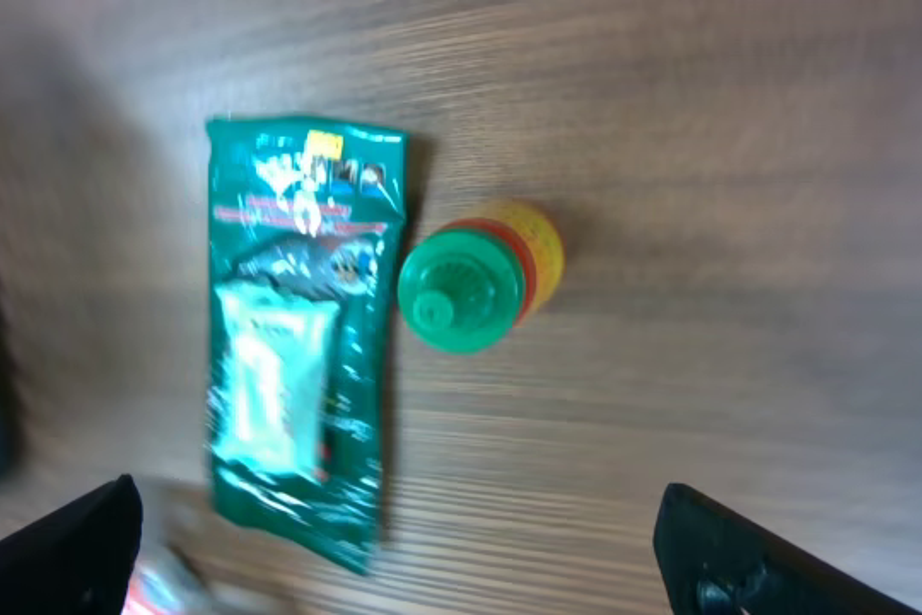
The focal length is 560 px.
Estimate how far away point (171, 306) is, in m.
0.406
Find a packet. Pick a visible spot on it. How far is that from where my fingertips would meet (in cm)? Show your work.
Where the fingertips would meet: at (396, 509), depth ≈ 9.5 cm
Packet: at (306, 171), depth ≈ 32.9 cm
Forward = object depth − fingertip depth = 32.9 − 9.5 = 23.4 cm
Right of the fingertips ≈ -5.4 cm
Down from the fingertips ≈ -11.5 cm
Total distance = √(forward² + right² + down²) = √(23.4² + (-5.4)² + (-11.5)²) = 26.6 cm
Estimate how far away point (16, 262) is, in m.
0.447
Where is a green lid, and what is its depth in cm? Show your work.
Position in the image: (461, 275)
Edges: (441, 349), (480, 232)
Span in pixels = √((480 − 441)² + (349 − 232)²) = 123 px
True span ≈ 4.0 cm
Distance = focal length × true span / span in pixels = 560 × 4.0 / 123 = 18.2 cm
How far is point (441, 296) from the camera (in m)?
0.171
